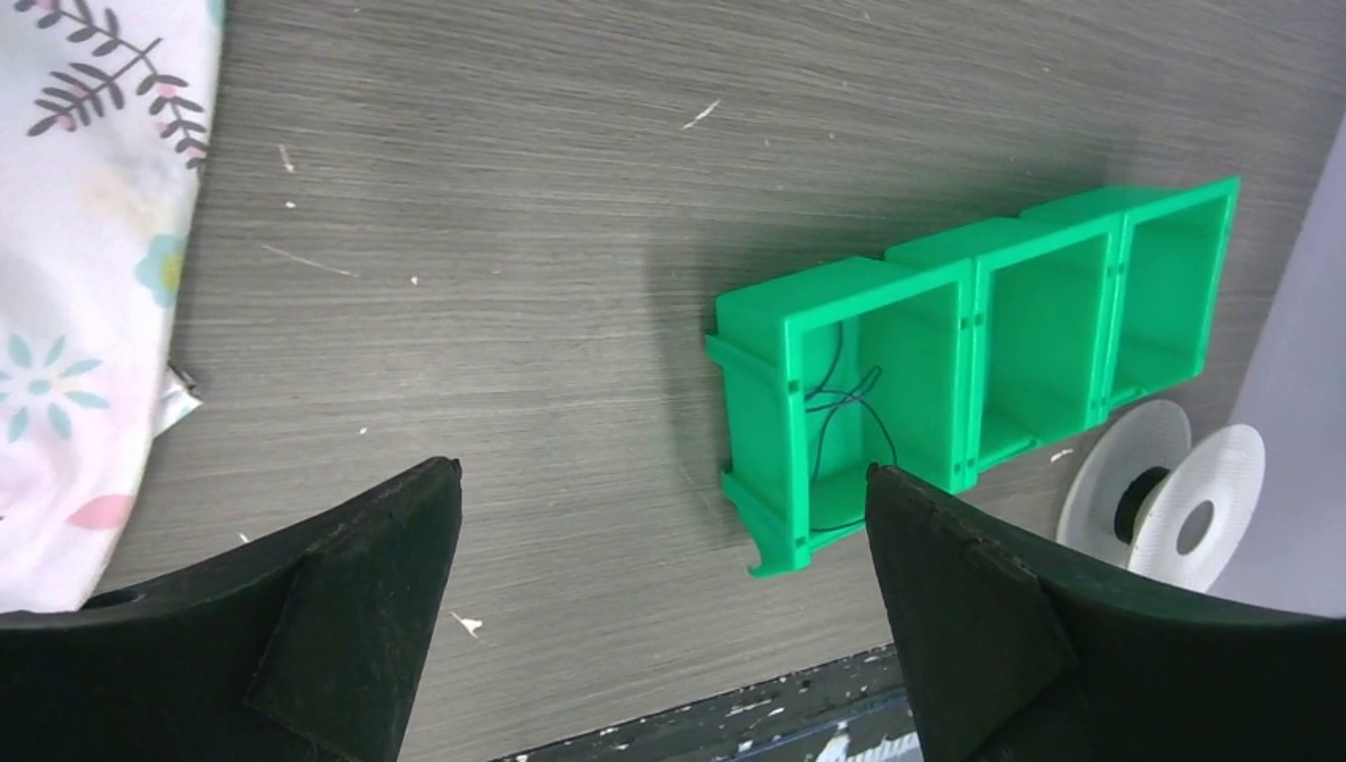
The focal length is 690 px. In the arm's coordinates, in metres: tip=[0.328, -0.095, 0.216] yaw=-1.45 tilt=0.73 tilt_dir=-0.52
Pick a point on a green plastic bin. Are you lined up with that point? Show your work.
Green plastic bin: at (848, 350)
Spot straight below the gripper: (464, 310)
Offset right in the image ≈ 0.231 m
Offset up in the image ≈ -0.047 m
Image right, in the arm's axes = (cos(yaw), sin(yaw)) = (cos(-1.45), sin(-1.45)) = (0.121, -0.993)
Image up, in the arm's axes = (-sin(yaw), cos(yaw)) = (0.993, 0.121)
Move = offset right × image right + offset up × image up = 0.231 × (0.121, -0.993) + (-0.047) × (0.993, 0.121) = (-0.019, -0.235) m
Target = tip + move = (0.328, -0.095) + (-0.019, -0.235) = (0.309, -0.330) m
Distance to move = √((-0.019)² + (-0.235)²) = 0.236 m
Lined up (within 0.02 m)? 0.236 ≥ 0.02, so no
